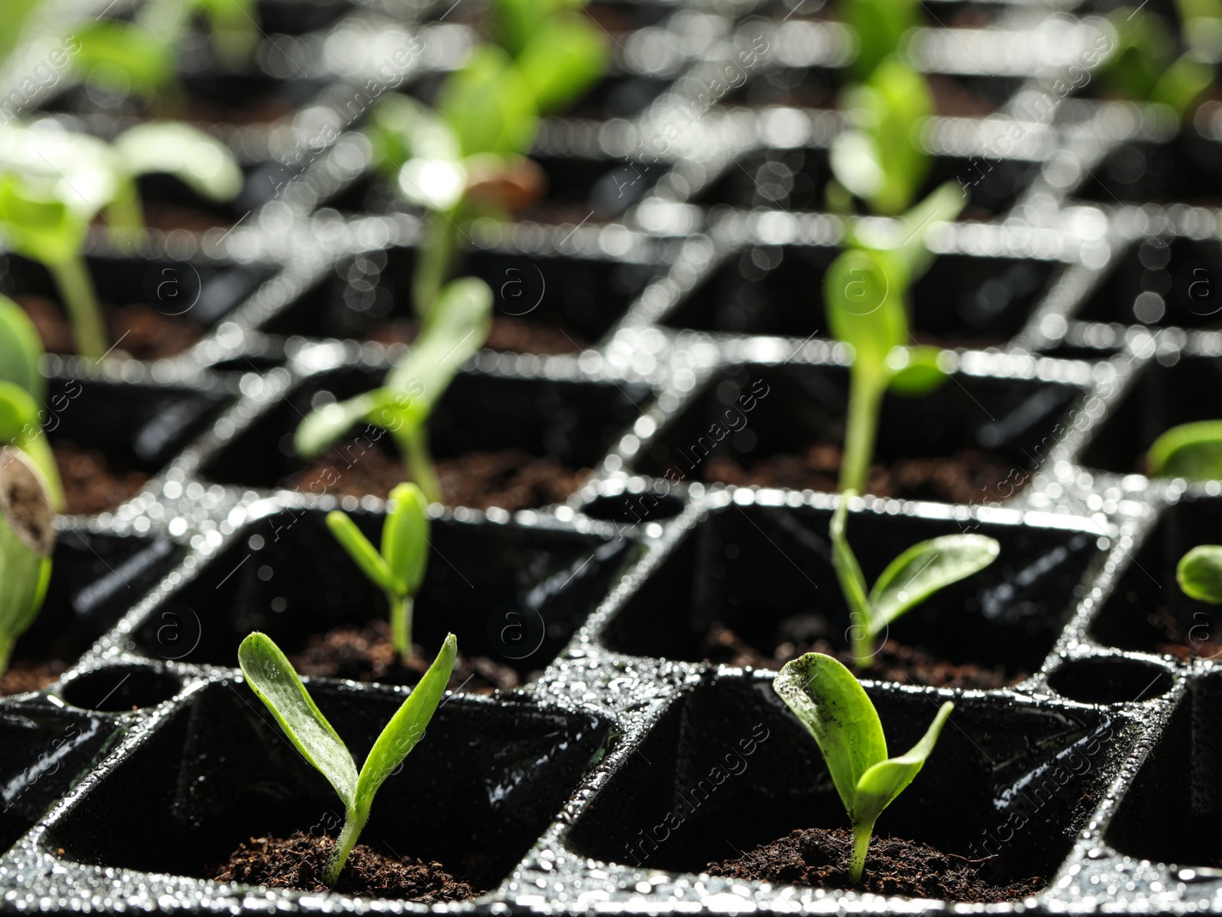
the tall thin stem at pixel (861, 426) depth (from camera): 28 centimetres
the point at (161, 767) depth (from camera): 23 centimetres
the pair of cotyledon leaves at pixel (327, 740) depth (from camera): 22 centimetres
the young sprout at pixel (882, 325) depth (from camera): 27 centimetres
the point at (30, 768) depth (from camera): 23 centimetres
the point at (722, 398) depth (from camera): 30 centimetres
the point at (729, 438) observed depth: 30 centimetres
